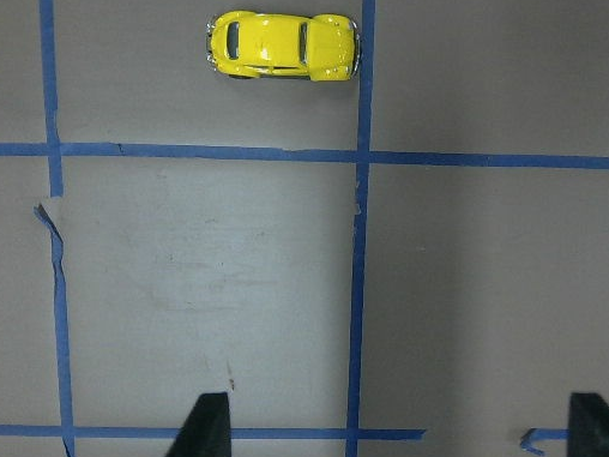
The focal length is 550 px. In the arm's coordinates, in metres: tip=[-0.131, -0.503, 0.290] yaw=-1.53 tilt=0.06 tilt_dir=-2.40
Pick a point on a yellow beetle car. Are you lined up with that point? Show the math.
Yellow beetle car: pixel (251, 46)
Spot straight below the gripper: (354, 223)
Error right in the picture ≈ -0.074 m
Error up in the picture ≈ 0.137 m
Picture right, in the arm's axes = (cos(yaw), sin(yaw)) = (cos(-1.53), sin(-1.53)) = (0.041, -0.999)
Picture up, in the arm's axes = (-sin(yaw), cos(yaw)) = (0.999, 0.041)
Move = error right * picture right + error up * picture up = -0.074 * (0.041, -0.999) + 0.137 * (0.999, 0.041) = (0.134, 0.080) m
Goal = tip + move = (-0.131, -0.503) + (0.134, 0.080) = (0.003, -0.423) m
Distance to move = sqrt(0.134^2 + 0.080^2) = 0.156 m
Lined up (within 0.02 m)? 0.156 >= 0.02, so no
